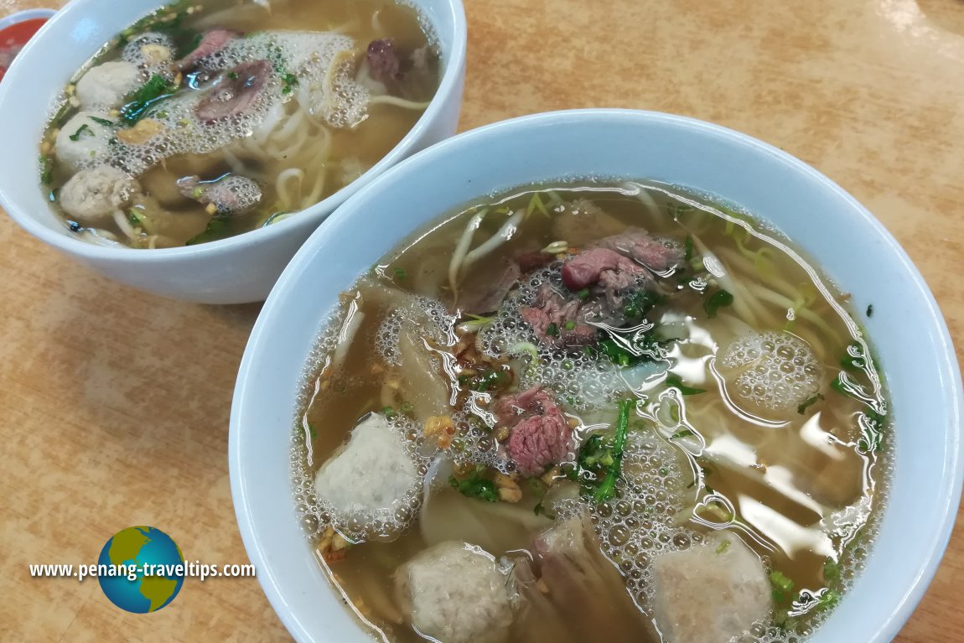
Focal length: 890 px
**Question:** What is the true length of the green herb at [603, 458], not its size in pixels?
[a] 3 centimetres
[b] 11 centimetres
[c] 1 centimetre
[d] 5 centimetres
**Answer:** a

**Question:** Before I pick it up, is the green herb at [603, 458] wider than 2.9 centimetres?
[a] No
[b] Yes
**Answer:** a

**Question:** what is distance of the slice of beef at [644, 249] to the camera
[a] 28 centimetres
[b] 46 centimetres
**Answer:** a

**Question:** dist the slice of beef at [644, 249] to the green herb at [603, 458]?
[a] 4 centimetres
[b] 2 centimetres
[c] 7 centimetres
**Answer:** c

